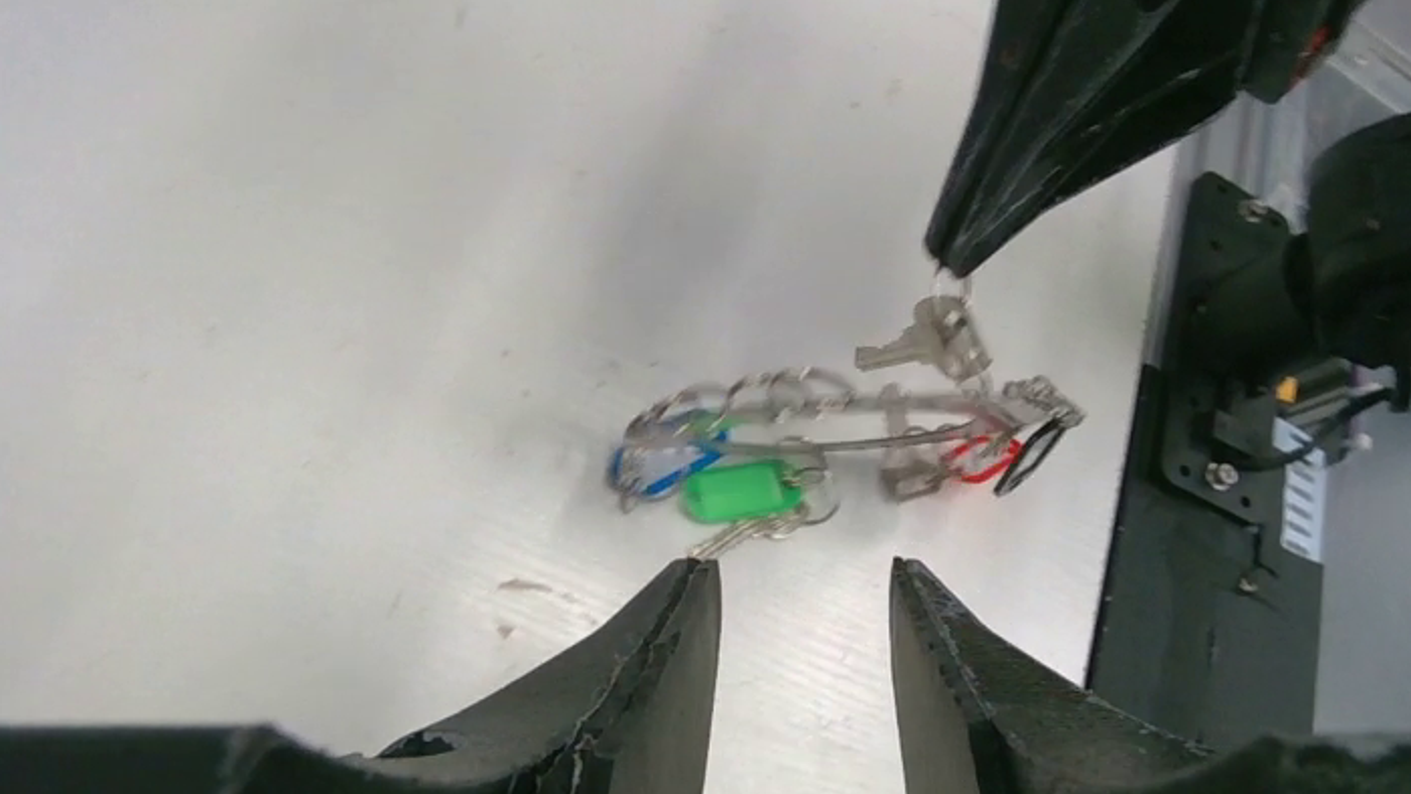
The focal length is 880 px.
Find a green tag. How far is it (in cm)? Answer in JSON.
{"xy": [744, 492], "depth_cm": 33.4}
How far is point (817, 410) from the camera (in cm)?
36.1
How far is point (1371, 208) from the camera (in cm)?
33.9
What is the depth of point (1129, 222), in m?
0.46
